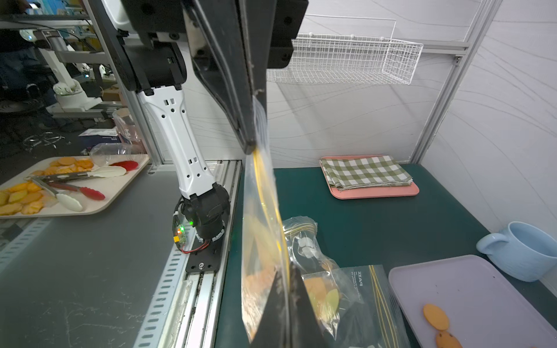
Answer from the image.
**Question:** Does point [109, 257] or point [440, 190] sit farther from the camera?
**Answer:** point [440, 190]

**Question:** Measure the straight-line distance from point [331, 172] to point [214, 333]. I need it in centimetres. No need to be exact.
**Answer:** 53 centimeters

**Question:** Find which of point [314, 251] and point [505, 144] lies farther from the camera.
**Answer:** point [505, 144]

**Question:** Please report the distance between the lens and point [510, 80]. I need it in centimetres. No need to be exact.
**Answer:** 53 centimeters

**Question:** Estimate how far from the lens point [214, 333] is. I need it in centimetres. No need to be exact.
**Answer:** 35 centimeters

